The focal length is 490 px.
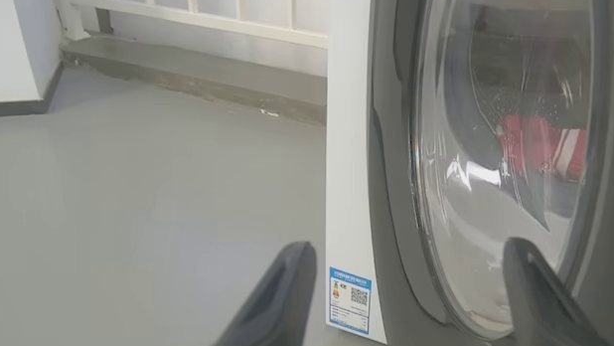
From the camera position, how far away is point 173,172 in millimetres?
1288

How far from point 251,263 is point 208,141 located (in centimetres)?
58.2

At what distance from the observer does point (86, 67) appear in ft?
6.162

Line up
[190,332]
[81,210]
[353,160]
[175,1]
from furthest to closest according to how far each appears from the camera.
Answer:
[175,1], [81,210], [190,332], [353,160]

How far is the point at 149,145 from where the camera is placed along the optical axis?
142.9 centimetres

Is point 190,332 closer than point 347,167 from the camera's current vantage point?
No

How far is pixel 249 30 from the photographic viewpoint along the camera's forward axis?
153.6cm

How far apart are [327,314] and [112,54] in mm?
1337

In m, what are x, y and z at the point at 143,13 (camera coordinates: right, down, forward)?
(-0.496, -0.495, 1.673)

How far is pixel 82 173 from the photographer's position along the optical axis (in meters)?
1.288

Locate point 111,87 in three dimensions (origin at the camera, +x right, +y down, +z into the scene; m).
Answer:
(-0.655, -0.287, 1.848)

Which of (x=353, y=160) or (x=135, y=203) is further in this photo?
(x=135, y=203)

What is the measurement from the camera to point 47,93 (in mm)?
1651

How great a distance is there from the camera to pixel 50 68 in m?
1.650

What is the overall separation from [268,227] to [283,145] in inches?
15.72

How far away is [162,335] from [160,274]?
0.154 metres

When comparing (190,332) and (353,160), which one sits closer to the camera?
(353,160)

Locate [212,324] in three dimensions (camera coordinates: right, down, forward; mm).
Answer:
(-150, 249, 815)

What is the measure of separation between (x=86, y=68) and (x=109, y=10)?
24.4 centimetres

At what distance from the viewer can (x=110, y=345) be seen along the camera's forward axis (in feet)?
2.583

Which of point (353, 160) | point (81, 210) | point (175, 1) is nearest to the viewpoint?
point (353, 160)

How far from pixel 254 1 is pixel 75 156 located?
2.146ft

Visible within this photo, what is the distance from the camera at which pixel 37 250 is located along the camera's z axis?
1.011m
